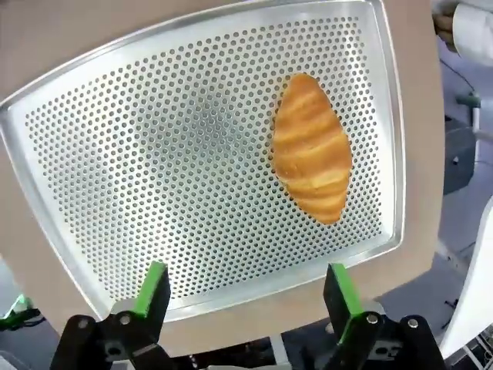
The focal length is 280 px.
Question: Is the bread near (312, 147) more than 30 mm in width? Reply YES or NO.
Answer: YES

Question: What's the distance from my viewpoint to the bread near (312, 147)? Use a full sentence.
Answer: Measured from the camera, the bread near (312, 147) is 8.8 in away.

